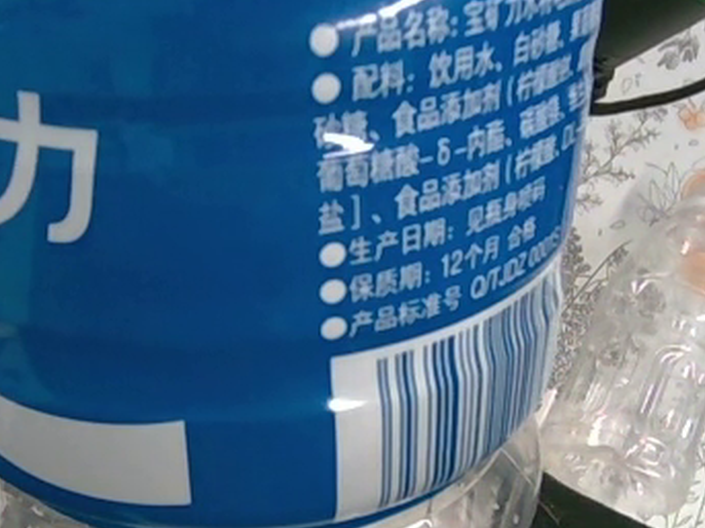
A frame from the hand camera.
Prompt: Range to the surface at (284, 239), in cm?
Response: It's roughly 5.6 centimeters from the lens.

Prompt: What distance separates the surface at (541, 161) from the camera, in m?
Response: The camera is 0.069 meters from the surface at (541, 161).

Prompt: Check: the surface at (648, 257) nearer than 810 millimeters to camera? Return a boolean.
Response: true

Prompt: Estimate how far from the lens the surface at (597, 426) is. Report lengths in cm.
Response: About 39.0 centimeters from the camera.

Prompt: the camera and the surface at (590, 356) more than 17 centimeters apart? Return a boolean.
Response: true

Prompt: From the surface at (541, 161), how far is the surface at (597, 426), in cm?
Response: About 34.7 centimeters.

